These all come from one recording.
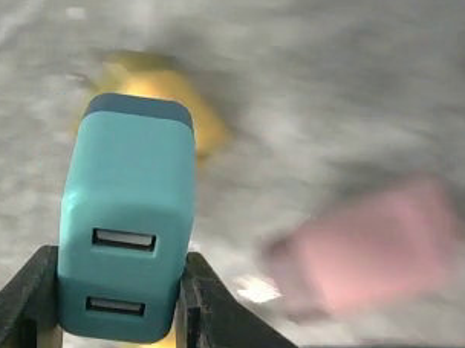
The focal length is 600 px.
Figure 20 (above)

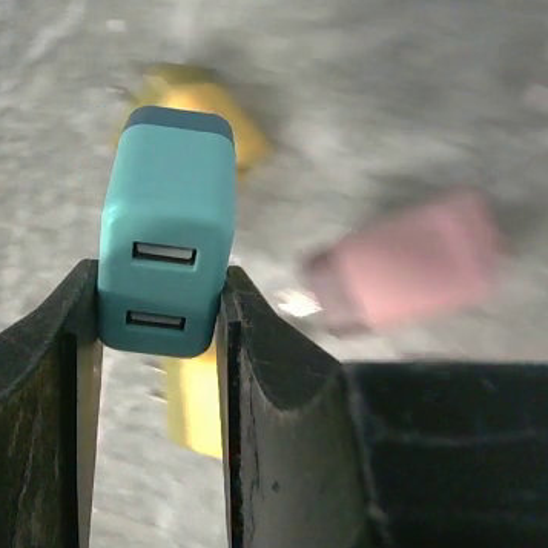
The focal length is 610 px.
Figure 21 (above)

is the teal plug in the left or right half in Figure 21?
left
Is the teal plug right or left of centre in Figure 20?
left
